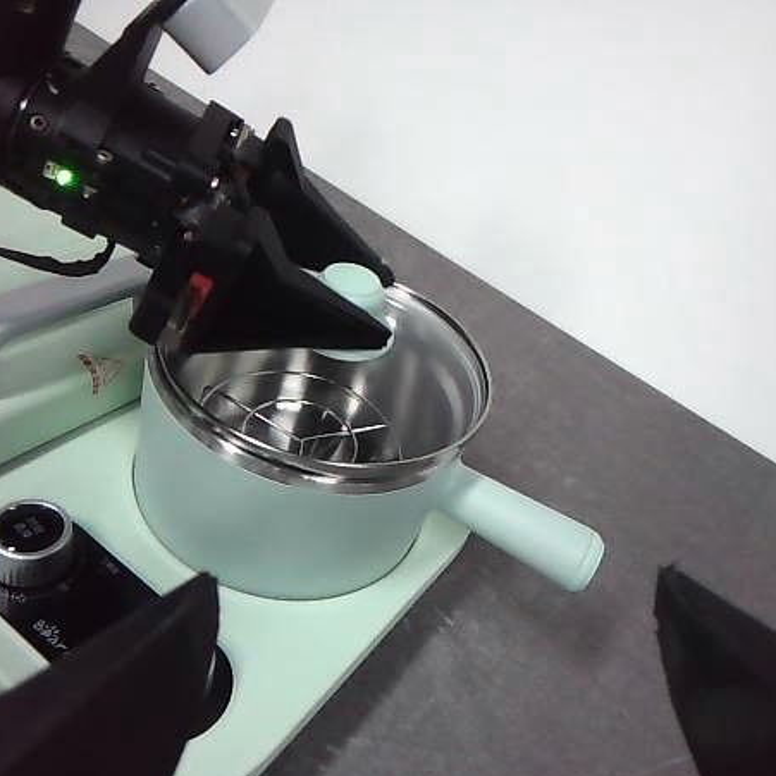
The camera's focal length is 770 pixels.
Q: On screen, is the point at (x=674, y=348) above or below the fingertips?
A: above
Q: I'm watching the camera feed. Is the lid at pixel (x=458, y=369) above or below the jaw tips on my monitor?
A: above
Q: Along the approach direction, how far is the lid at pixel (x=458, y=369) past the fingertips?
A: 27.3 cm
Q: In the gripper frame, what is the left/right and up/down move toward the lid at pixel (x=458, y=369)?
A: right: 1.1 cm and down: 5.2 cm
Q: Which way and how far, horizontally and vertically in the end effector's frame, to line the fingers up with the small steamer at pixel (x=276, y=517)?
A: left: 6.9 cm and down: 8.8 cm
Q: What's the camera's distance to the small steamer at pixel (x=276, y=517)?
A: 32.7 cm
